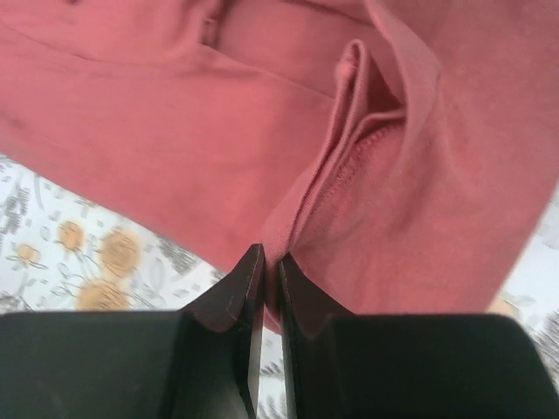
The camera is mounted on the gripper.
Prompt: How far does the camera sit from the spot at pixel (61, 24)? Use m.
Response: 0.236 metres

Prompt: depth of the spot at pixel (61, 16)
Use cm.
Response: 23.6 centimetres

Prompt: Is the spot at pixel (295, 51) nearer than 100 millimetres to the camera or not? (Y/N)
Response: N

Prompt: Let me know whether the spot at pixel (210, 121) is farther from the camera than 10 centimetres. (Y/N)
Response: Y

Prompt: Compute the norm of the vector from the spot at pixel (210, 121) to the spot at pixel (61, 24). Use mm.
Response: 131 millimetres

